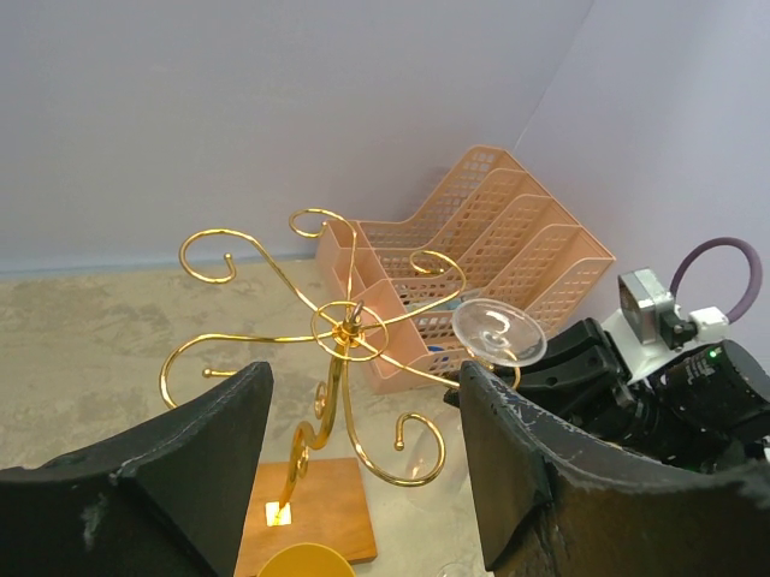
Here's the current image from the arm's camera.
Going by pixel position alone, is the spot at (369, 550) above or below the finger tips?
Below.
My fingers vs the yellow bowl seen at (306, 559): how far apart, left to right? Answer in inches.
2.3 inches left.
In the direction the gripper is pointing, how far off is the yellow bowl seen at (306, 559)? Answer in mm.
~11 millimeters.
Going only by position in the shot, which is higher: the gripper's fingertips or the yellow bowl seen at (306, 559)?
The gripper's fingertips.
